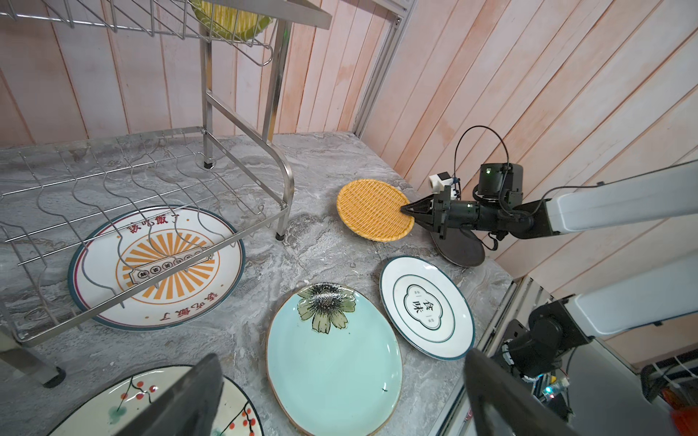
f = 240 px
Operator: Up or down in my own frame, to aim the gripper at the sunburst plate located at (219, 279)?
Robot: Down.
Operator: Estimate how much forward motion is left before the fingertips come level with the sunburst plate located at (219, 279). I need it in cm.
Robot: About 22.9 cm.
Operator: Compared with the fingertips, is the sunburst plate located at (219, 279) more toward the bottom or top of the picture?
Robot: Top.
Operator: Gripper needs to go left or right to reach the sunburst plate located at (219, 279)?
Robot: Left.
